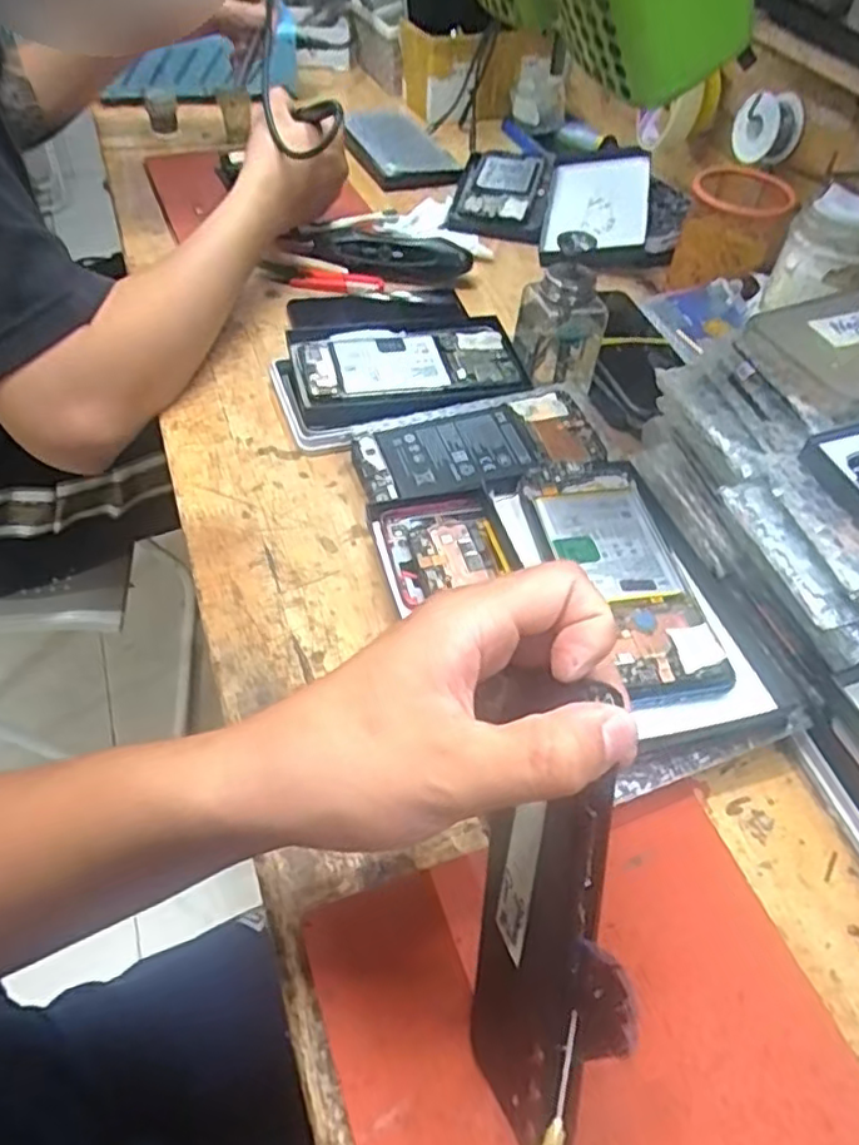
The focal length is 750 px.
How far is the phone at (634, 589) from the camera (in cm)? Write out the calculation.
Edges: (565, 472), (685, 699)
Physical span across the line of sight ~ 14.5 cm
Span in pixels = sqrt((685 - 565)**2 + (699 - 472)**2) = 257 px
Distance = focal length * physical span / span in pixels = 750 * 14.5 / 257 = 42.3 cm
